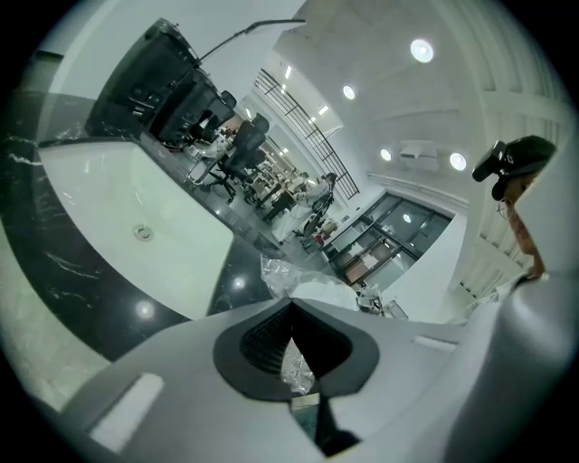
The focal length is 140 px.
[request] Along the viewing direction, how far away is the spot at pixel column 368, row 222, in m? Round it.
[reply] approx. 5.31 m
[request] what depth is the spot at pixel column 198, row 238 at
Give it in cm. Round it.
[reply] approx. 26 cm
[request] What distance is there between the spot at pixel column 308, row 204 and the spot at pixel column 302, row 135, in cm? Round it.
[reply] approx. 432 cm
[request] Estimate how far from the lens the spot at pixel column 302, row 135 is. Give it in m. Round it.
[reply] approx. 4.77 m
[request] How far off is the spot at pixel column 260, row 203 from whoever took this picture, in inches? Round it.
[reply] approx. 108 in
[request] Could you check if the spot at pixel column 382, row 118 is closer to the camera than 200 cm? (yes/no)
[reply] no
